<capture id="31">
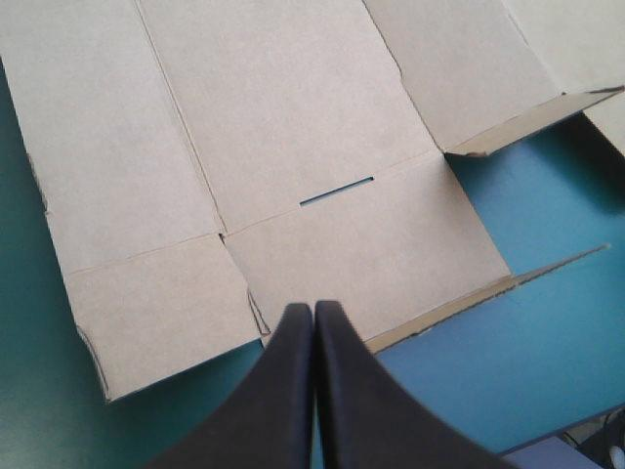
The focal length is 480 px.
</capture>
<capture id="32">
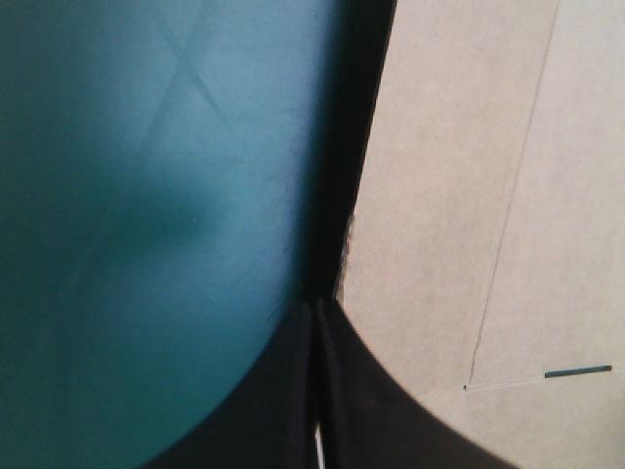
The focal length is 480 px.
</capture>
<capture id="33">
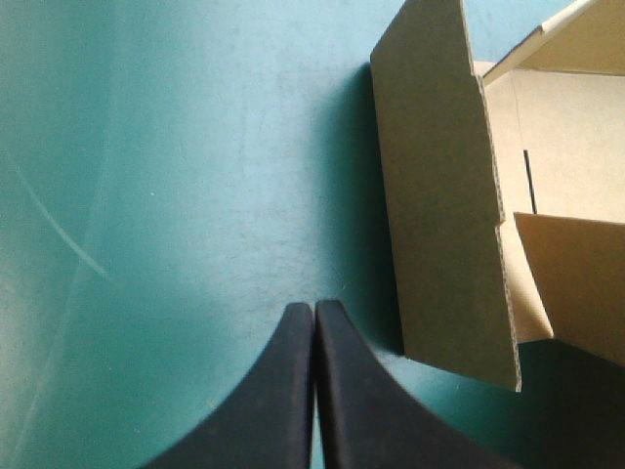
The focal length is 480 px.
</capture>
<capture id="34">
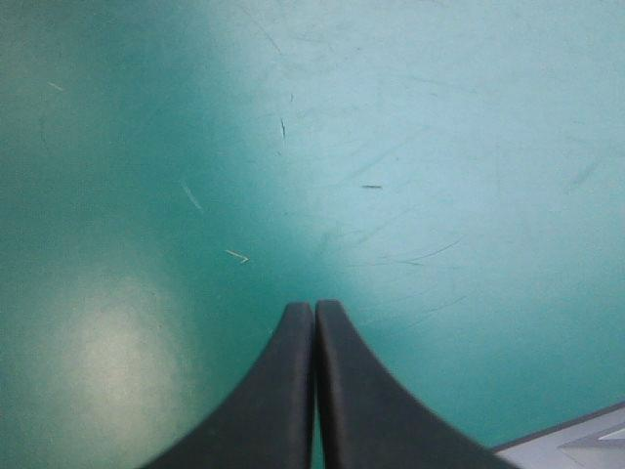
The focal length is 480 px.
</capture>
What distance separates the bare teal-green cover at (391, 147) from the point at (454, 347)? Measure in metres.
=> roughly 0.096 meters
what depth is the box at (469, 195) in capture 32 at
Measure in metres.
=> roughly 0.222 meters
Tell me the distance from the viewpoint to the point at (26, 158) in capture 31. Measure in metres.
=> roughly 0.315 meters
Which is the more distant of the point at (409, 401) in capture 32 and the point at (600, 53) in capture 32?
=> the point at (600, 53) in capture 32
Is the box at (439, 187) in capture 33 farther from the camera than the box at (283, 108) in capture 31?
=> no
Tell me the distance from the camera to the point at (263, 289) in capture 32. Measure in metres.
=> roughly 0.191 meters
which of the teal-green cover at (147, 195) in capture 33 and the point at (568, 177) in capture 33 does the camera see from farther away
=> the point at (568, 177) in capture 33
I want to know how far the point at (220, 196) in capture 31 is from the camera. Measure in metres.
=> roughly 0.329 meters
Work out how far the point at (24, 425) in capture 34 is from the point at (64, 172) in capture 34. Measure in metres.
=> roughly 0.113 meters
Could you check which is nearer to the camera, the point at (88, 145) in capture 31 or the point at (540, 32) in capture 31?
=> the point at (88, 145) in capture 31
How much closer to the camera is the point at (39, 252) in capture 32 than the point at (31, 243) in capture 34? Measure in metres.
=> 0.068 meters
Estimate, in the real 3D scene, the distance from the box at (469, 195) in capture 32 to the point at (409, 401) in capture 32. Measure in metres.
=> roughly 0.163 meters
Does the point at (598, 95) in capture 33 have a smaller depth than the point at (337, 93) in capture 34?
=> no
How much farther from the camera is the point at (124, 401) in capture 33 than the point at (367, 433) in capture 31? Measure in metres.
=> 0.162 meters
